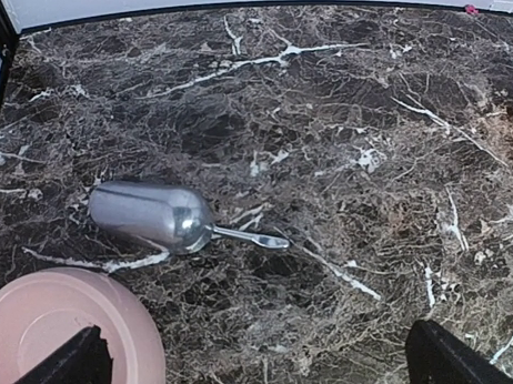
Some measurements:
lateral correction for the small metal scoop: left 7.0cm
approach-axis distance from fingertips to the small metal scoop: 18.6cm
